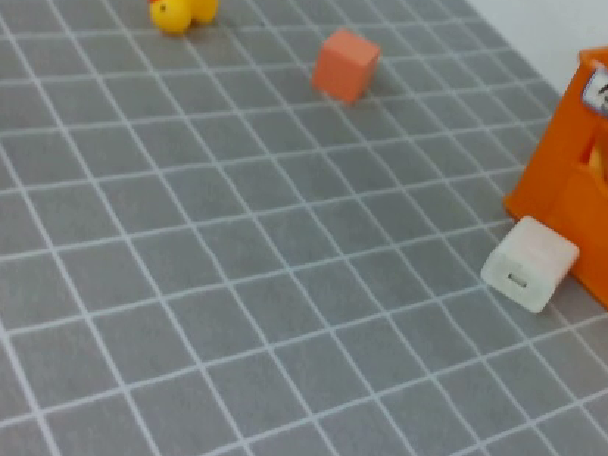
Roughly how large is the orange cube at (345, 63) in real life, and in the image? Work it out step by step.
True size ≈ 4.9 cm
Opposite edges: (331, 95), (358, 36)
Size in the image = √((358 - 331)² + (95 - 36)²) = 65 px
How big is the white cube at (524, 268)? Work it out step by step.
True size ≈ 5.3 cm
Opposite edges: (506, 296), (551, 230)
Size in the image = √((551 - 506)² + (296 - 230)²) = 80 px
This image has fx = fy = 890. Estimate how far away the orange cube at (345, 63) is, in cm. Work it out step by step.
Depth = focal length × true size / size in the image = 890 × 4.9 / 65 = 67.1 cm
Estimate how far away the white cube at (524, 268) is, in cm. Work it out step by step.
Depth = focal length × true size / size in the image = 890 × 5.3 / 80 = 59.0 cm
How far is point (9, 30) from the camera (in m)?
0.59
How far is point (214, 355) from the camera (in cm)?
46.5
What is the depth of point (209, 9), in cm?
66.6
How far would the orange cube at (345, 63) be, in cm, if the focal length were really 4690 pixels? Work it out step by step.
Depth = focal length × true size / size in the image = 4690 × 4.9 / 65 = 353.6 cm
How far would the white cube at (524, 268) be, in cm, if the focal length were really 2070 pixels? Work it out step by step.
Depth = focal length × true size / size in the image = 2070 × 5.3 / 80 = 137.1 cm
